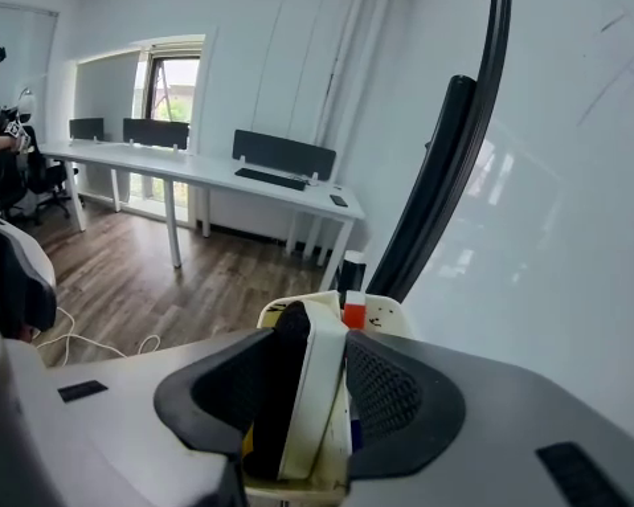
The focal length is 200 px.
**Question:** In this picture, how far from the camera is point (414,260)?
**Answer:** 5.6 inches

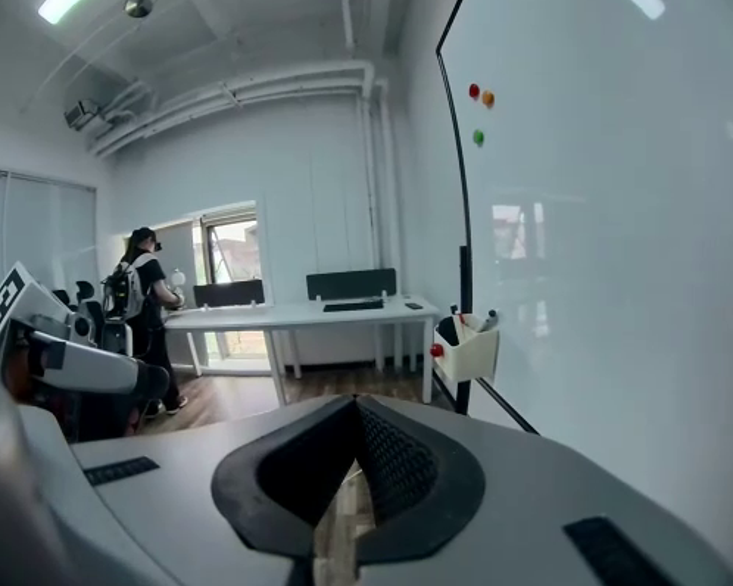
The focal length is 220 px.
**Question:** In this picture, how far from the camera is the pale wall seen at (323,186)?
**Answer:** 76.2 inches

